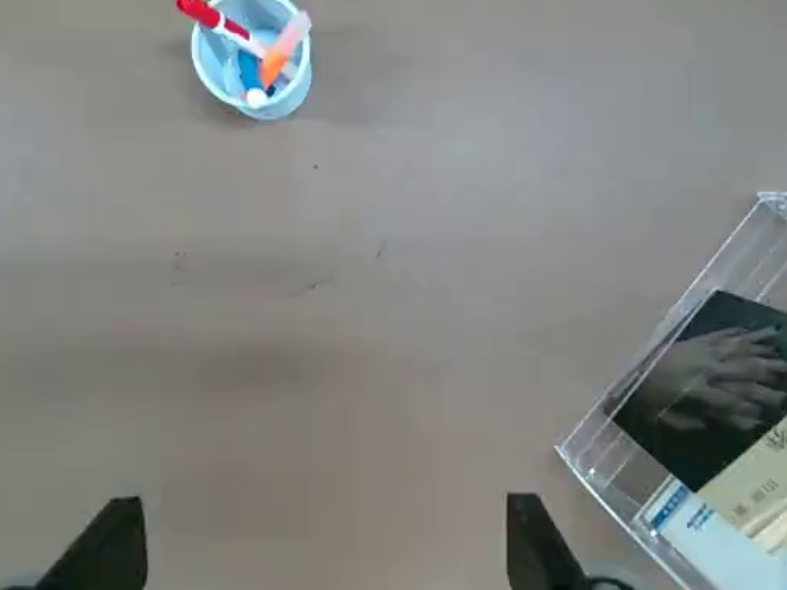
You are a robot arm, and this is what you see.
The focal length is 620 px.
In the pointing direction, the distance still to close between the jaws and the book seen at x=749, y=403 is 310 millimeters.
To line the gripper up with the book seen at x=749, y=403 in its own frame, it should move 304 millimeters right and 75 millimeters down.
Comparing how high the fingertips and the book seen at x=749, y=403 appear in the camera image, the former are lower.
